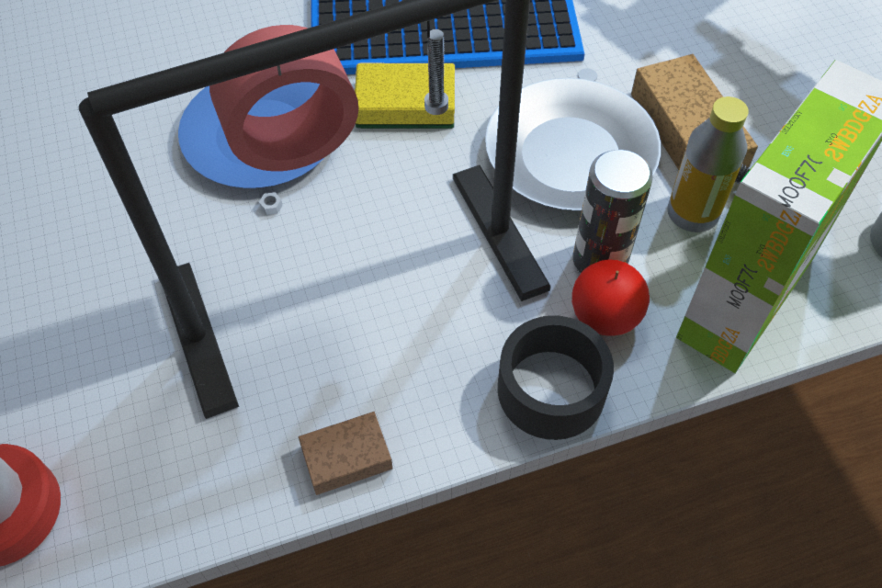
Query: The bottle at <709, 167> to the nut at <272, 208>, how far? Roughly is fine. Say it as you would aloud.
Result: forty-two centimetres
Query: The point at <300, 92> further away than the bottle at <709, 167>?
Result: yes
Query: farther from camera: the point at <493, 231> than the point at <822, 62>?
Result: no
Query: Taking 38 centimetres as the threshold, is the nut at <272, 208> beyond it from the camera?
Result: yes
Query: What's the distance from my viewpoint to the point at <16, 4>? Roughly is fine. Say it as you would aloud.
Result: one hundred ten centimetres
Query: How far do you reckon the point at <493, 231> is from the point at <822, 62>? Roughly is fine. Say it as you would aloud.
Result: forty-four centimetres
Query: Give the depth of the point at <734, 515> relative to the camera. Roughly is fine. Say it as you would aloud.
Result: one hundred fifty-eight centimetres
Query: Is the point at <347, 370> more distant from the camera than 47 centimetres?
Result: yes
